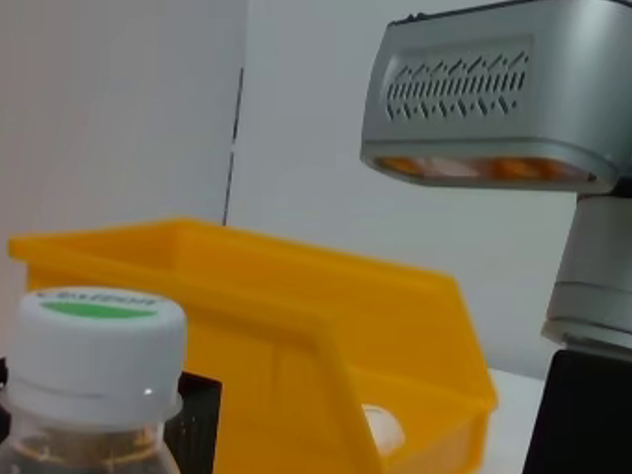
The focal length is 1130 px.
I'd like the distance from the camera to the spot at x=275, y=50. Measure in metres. About 0.945 m from the camera.
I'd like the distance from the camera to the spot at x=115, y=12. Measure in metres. About 0.775 m from the camera.
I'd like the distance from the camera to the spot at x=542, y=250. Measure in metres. About 0.888 m from the camera.
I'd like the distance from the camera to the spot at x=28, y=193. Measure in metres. About 0.731 m from the camera.
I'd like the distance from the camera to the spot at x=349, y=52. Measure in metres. About 0.922 m from the camera.
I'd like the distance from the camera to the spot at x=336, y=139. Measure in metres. About 0.936 m from the camera.
